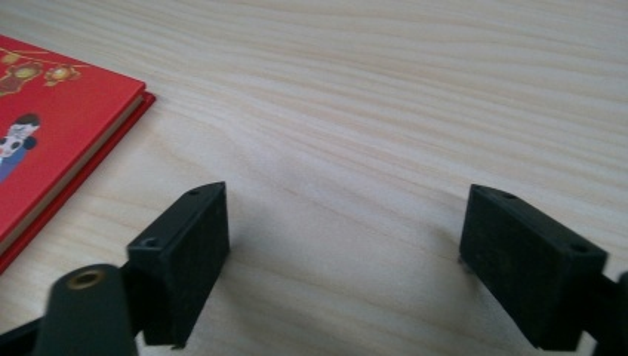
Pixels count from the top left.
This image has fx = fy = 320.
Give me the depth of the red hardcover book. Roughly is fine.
12 centimetres
